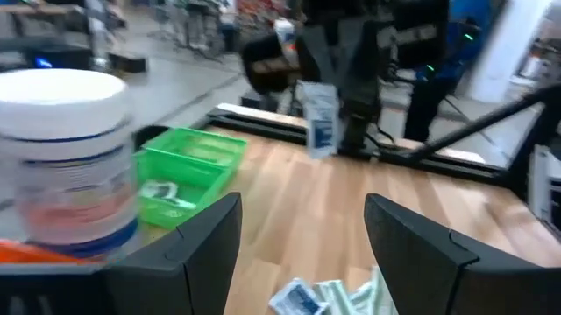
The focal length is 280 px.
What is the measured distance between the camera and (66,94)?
0.233m

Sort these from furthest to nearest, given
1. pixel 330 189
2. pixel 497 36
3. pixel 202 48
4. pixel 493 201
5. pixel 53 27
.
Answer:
pixel 202 48
pixel 497 36
pixel 53 27
pixel 493 201
pixel 330 189

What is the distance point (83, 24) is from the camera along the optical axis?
3600 millimetres

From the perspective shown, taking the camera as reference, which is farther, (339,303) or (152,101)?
(152,101)

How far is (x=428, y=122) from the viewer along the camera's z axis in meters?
1.965

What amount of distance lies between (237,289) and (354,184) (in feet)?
1.133

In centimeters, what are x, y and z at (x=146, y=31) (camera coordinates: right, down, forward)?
(-247.8, -235.2, 515.1)

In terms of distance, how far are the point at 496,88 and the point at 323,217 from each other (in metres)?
5.300

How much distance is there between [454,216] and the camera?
1.766ft

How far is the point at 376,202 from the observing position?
96 mm

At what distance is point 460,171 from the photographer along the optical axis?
0.687m

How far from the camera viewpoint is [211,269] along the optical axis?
72mm

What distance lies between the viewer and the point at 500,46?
4.219m

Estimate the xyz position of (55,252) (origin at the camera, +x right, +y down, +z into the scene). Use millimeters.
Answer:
(-226, 92, 280)

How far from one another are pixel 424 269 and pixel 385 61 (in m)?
0.249

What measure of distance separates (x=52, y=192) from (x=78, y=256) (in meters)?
0.079

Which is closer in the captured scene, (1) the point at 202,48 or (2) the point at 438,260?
(2) the point at 438,260
